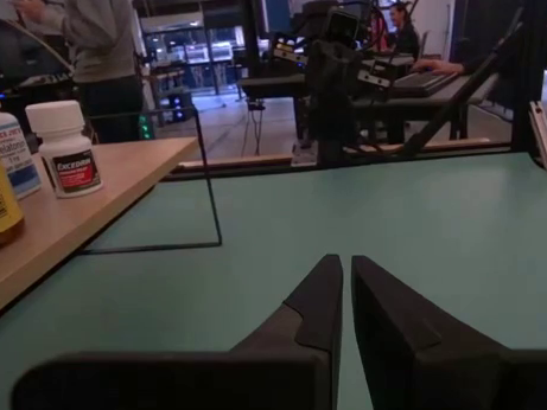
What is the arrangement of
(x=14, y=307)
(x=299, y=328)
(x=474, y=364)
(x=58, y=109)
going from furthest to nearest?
(x=14, y=307) → (x=58, y=109) → (x=299, y=328) → (x=474, y=364)

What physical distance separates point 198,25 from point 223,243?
13.753 ft

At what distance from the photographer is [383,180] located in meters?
0.677

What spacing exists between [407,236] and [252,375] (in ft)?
1.596

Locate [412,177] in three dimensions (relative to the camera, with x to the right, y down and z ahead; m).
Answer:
(0.253, -0.051, 0.677)

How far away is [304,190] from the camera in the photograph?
68.9 cm

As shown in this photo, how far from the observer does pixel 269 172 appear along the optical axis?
0.818 m

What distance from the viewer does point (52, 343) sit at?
396 millimetres

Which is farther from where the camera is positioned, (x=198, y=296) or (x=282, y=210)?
(x=282, y=210)

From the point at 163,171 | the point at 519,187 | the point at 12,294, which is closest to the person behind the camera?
the point at 12,294

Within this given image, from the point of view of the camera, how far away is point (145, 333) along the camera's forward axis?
0.391 metres

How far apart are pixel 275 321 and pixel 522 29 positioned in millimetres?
790

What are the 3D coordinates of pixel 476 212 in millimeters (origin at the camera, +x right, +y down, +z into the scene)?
(287, 11, 517)

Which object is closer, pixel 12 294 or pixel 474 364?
pixel 474 364

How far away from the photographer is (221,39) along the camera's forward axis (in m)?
4.198

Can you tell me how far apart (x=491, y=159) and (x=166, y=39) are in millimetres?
4239

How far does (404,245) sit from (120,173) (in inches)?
12.99

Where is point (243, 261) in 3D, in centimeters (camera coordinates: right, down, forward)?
(-3.6, 7.2, 49.4)

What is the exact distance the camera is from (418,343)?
0.058 m

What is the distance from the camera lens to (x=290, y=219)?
0.585m

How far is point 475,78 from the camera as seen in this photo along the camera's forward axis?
2.273 ft

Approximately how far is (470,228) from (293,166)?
0.400 m
